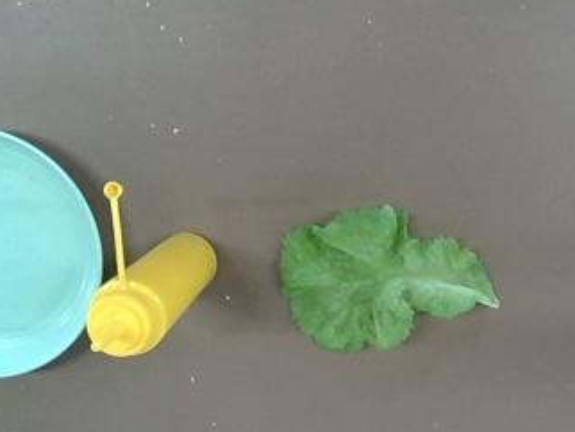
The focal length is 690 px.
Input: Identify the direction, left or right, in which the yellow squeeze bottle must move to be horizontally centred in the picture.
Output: right
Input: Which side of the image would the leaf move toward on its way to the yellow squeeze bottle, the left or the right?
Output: left
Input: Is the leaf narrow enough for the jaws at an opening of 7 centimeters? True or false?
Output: false
